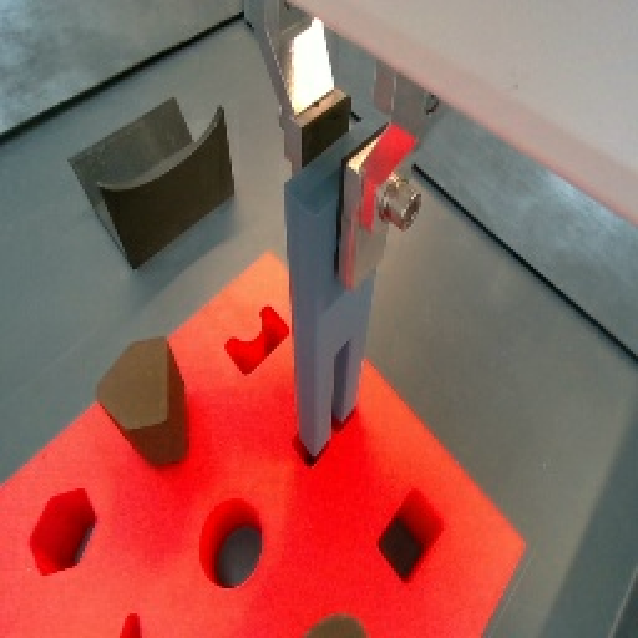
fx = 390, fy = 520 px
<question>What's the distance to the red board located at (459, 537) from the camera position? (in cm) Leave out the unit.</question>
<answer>22.2</answer>
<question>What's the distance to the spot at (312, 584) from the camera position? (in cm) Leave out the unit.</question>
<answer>21.0</answer>
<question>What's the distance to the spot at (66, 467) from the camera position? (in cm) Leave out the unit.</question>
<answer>23.5</answer>
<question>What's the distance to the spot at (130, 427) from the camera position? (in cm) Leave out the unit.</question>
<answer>19.5</answer>
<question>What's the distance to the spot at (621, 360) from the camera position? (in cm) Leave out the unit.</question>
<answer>33.2</answer>
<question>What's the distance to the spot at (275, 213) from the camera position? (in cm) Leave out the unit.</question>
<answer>40.2</answer>
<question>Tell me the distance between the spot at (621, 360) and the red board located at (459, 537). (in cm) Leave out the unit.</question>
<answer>22.3</answer>
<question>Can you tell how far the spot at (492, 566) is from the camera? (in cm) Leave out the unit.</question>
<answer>21.5</answer>
